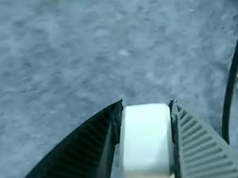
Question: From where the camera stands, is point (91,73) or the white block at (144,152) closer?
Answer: Going with the white block at (144,152).

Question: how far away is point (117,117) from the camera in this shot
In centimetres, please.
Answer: Roughly 12.2 centimetres from the viewpoint.

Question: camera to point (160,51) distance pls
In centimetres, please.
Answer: Approximately 13.0 centimetres.

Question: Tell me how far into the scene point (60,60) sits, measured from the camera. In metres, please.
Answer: I'd estimate 0.130 metres.

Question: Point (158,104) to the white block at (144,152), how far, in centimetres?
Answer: It's about 2.4 centimetres.

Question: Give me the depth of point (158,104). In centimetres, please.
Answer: Roughly 12.1 centimetres.

